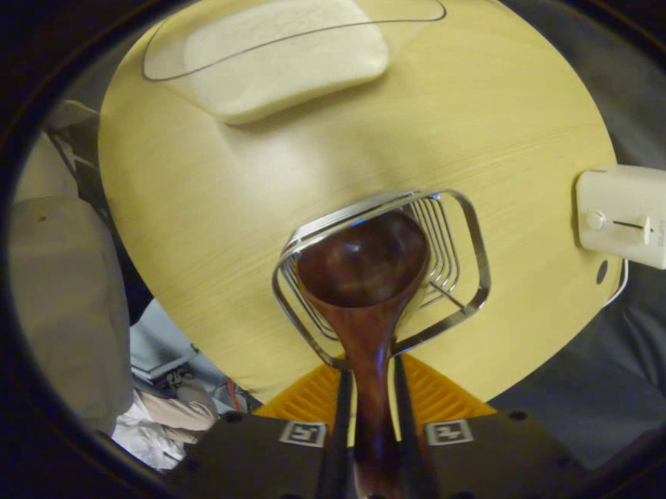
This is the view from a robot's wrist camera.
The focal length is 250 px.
Query: farther from camera: point (342, 107) or point (448, 213)? Reply in plain English.
Result: Point (448, 213) is the more distant one.
Query: Point (393, 88) or point (236, 344), which one's closer? Reply in plain English.
Result: Point (393, 88) is in front.
Query: camera to point (581, 207) distance pls
Reply in plain English.
Result: Point (581, 207) sits about 19.0 cm away.
Query: Range to point (292, 150)? Reply in plain English.
Result: Looks like 18.5 cm.
Query: How far is point (342, 107) from point (581, 207)? Reply in plain English.
Result: Just about 32.5 cm.
Query: Give the depth of point (363, 76) relative to the camera. Reply in plain English.
Result: 15.5 cm, roughly.
